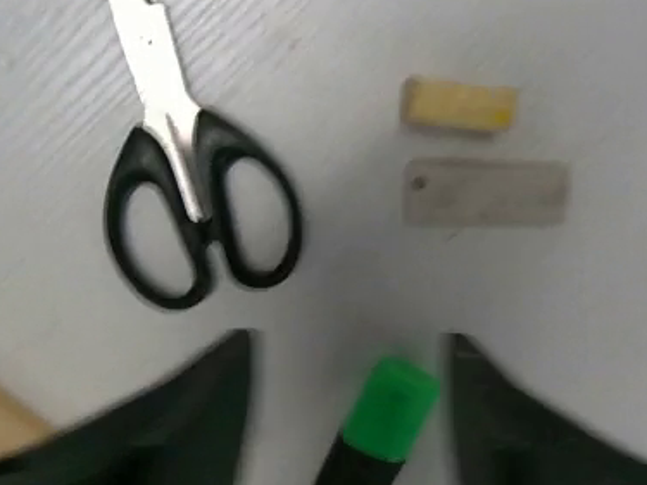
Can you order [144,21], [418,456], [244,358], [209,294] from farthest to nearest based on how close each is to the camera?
1. [418,456]
2. [209,294]
3. [144,21]
4. [244,358]

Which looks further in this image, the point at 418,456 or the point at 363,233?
the point at 418,456

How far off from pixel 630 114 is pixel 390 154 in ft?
0.278

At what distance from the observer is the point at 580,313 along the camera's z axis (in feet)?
0.808

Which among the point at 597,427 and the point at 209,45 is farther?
the point at 597,427

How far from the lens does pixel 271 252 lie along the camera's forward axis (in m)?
0.237

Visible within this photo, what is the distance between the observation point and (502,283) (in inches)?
9.55

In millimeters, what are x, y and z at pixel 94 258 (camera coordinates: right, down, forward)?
(-78, 5, 236)

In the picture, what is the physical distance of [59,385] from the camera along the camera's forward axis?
0.810 ft

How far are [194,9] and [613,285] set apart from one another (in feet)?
0.572

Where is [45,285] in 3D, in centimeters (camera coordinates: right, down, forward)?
(-9.5, 1.5, 23.8)

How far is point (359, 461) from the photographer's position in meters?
0.241

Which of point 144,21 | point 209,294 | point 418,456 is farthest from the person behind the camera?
point 418,456

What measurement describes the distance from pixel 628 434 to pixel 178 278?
18.5 cm

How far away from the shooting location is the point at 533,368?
0.824ft

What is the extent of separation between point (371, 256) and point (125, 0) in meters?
0.114

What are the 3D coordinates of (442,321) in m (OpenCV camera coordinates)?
(0.044, 0.029, 0.245)

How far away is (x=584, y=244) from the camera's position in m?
0.240

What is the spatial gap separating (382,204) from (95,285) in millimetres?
103

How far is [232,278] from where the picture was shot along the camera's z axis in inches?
9.37

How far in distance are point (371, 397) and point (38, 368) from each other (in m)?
0.119

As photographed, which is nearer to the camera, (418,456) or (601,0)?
(601,0)

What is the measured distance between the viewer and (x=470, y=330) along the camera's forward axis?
0.809ft
